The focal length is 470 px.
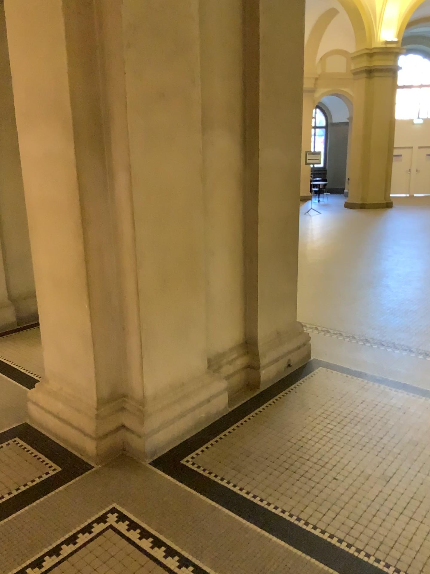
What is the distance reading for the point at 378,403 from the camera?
3119 millimetres

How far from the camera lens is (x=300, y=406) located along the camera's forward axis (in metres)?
3.12

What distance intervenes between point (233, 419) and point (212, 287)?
84cm

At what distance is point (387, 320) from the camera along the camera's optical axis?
183 inches

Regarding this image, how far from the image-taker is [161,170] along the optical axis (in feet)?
8.15

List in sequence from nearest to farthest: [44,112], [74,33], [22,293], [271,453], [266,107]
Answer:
1. [74,33]
2. [44,112]
3. [271,453]
4. [266,107]
5. [22,293]

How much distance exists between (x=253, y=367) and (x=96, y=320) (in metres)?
1.32

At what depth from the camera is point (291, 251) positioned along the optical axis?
3.61m

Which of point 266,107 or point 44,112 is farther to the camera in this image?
point 266,107

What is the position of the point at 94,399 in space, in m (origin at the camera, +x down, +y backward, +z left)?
(0.64, -2.56, 0.65)

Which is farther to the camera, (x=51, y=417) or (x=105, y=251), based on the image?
(x=51, y=417)

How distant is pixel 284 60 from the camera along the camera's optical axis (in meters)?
3.18

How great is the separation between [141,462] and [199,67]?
2.19 m

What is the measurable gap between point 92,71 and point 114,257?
35.7 inches

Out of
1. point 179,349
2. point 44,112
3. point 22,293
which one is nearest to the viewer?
point 44,112

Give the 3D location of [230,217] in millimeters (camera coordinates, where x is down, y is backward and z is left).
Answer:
(-417, -3139, -110)

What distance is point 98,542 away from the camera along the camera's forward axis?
6.63 ft

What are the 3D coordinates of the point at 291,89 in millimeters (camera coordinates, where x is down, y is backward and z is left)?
(-1313, -3268, -531)

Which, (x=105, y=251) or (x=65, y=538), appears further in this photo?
(x=105, y=251)

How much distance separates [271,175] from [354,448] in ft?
5.96

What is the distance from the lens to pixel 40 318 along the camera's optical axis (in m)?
2.80

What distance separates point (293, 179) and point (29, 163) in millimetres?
1835

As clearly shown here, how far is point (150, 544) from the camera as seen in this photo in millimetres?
2006
